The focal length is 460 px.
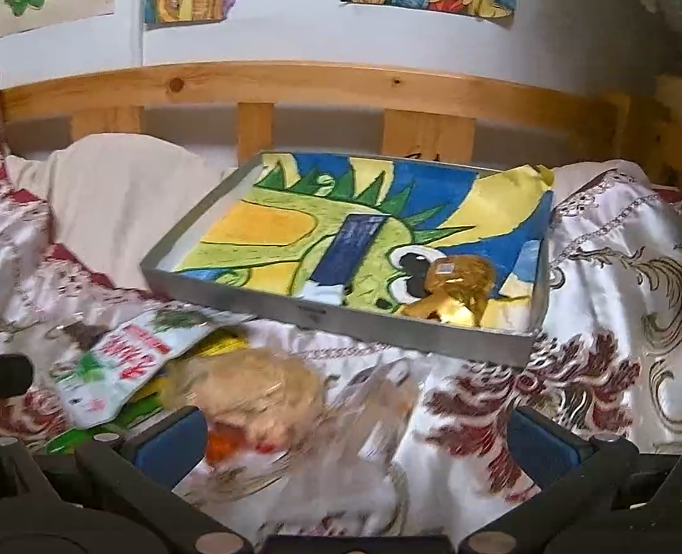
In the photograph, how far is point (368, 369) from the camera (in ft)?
1.096

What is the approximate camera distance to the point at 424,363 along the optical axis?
0.331 m

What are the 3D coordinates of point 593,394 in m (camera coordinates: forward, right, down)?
(0.264, 0.164, 0.075)

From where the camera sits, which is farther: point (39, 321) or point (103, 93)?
point (103, 93)

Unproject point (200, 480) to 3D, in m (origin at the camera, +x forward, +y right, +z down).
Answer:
(0.242, -0.082, 0.116)

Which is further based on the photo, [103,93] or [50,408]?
[103,93]

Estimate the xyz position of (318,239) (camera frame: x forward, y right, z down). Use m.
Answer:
(0.472, -0.022, -0.038)

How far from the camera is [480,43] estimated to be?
0.570 meters

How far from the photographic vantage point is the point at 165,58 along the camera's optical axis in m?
0.594

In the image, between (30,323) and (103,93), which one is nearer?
(30,323)

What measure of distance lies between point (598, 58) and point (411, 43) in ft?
0.921

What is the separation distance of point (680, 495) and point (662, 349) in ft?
0.978

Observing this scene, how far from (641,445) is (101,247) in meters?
0.526

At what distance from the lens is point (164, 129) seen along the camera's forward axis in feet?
1.953

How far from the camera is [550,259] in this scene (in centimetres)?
39.3

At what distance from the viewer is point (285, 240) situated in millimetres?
475

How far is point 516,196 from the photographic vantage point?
469 millimetres

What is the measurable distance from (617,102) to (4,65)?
0.965 m

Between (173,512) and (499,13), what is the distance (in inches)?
26.59

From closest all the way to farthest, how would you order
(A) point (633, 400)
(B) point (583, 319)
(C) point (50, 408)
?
(A) point (633, 400), (C) point (50, 408), (B) point (583, 319)

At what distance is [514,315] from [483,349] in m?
0.054

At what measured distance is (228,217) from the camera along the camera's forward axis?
52.1 cm

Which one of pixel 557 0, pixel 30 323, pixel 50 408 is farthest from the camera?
pixel 557 0
